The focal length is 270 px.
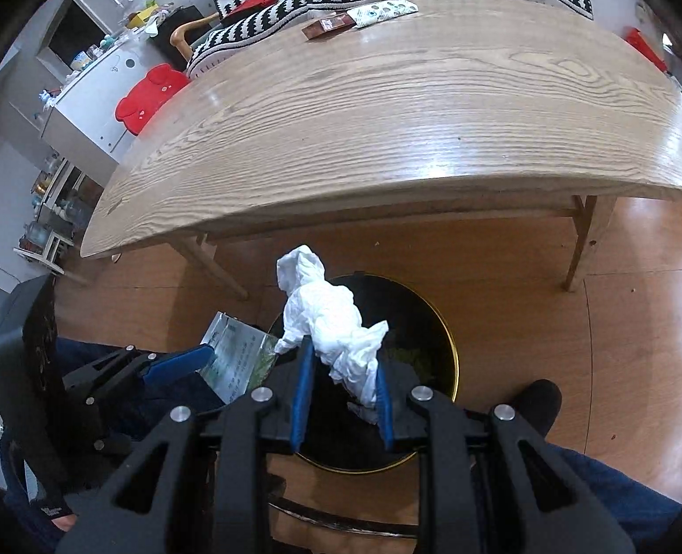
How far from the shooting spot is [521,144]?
11.7cm

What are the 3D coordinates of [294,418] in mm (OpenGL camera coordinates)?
(-14, -41, -70)

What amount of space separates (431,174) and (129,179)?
0.496 m

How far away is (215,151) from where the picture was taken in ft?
0.750

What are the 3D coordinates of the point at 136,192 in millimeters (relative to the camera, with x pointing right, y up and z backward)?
(-300, 124, -299)

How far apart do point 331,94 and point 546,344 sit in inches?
21.80

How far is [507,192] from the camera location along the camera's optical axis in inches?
4.84

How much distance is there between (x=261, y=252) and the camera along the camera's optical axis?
2.490 ft

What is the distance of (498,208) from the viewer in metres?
0.335

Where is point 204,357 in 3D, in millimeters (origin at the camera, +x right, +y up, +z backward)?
(-104, -61, -181)

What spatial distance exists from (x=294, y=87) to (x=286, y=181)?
0.146m

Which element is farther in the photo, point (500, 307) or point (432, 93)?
point (500, 307)

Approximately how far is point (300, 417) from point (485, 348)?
1.637 ft

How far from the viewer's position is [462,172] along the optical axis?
12.5 centimetres

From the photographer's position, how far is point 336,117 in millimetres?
178

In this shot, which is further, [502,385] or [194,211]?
[502,385]

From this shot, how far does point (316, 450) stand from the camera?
0.294 m

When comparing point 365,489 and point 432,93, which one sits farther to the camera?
point 365,489

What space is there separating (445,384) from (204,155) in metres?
0.359

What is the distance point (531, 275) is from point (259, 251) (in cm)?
70.8

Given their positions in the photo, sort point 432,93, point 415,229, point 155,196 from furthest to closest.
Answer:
point 415,229 > point 155,196 > point 432,93

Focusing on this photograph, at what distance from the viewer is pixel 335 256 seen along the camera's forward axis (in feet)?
2.171

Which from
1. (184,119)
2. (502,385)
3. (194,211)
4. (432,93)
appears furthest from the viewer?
(502,385)
